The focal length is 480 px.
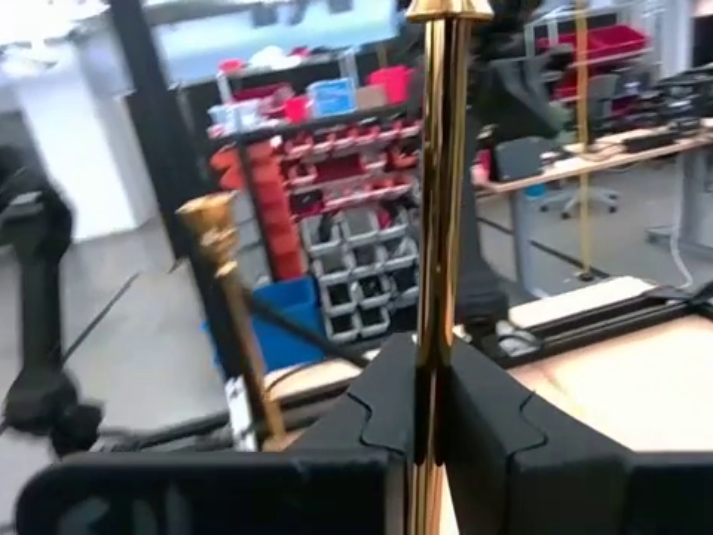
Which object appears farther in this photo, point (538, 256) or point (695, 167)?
point (538, 256)

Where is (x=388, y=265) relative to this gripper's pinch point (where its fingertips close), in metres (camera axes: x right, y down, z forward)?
(0.141, -0.030, 2.206)

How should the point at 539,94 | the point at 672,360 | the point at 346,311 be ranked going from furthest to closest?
the point at 346,311, the point at 672,360, the point at 539,94

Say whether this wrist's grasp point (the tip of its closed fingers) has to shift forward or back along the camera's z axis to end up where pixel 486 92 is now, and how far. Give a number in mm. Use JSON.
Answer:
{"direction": "forward", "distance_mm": 311}

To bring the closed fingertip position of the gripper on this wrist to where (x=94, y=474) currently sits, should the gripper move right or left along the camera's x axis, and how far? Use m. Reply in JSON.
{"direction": "left", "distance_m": 0.034}

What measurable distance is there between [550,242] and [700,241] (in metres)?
0.951

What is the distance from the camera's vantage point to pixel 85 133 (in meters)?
4.810

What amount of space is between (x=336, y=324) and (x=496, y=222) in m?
2.113

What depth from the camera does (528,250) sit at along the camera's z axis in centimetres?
272.7

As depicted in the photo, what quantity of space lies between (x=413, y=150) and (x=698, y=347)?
67.32 inches

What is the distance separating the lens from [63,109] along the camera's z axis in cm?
474.2

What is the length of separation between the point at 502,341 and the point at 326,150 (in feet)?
5.326

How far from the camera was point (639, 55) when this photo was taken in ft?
13.763

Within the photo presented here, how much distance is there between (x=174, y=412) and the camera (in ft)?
7.614

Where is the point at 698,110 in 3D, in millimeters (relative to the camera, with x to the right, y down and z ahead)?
(1943, -890, 2638)

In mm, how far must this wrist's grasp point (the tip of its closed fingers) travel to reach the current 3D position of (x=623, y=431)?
578

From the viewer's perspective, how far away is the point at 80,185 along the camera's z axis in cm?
492.1

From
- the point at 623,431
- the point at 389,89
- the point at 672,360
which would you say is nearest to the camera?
the point at 623,431

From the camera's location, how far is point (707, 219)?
3.254m

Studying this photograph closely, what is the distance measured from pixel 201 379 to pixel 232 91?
100.34 inches

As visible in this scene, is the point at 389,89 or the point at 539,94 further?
the point at 389,89

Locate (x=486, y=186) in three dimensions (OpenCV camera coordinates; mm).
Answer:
(626, -389, 2290)

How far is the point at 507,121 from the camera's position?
0.424 metres

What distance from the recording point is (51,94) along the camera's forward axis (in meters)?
4.703

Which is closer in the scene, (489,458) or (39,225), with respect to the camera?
(489,458)

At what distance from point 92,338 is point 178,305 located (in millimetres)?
609

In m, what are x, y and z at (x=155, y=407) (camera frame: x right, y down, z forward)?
(-0.989, 0.691, 2.390)
